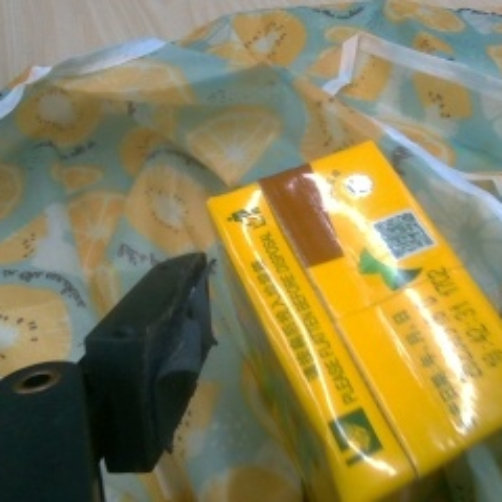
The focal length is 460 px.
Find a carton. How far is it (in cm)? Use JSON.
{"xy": [396, 371], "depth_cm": 7.5}
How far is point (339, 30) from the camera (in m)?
0.270
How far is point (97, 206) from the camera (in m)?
0.196
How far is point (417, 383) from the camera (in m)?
0.074
